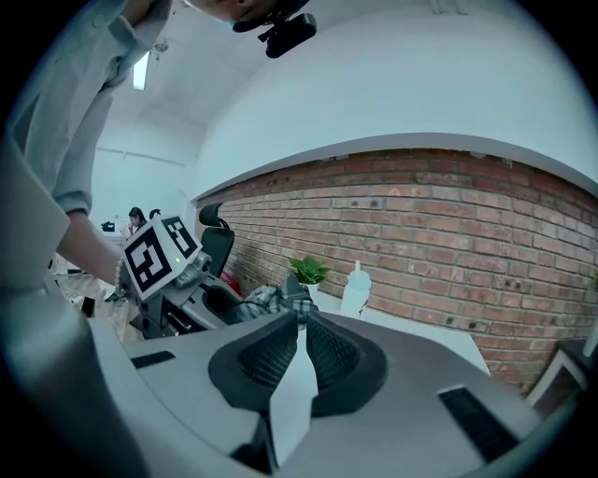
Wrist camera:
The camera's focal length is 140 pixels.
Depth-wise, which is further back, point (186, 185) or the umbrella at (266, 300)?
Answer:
point (186, 185)
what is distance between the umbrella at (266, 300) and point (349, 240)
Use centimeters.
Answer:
about 54.9 cm
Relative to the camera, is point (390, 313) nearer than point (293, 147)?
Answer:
yes
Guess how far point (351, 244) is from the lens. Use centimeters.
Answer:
about 63.2 cm
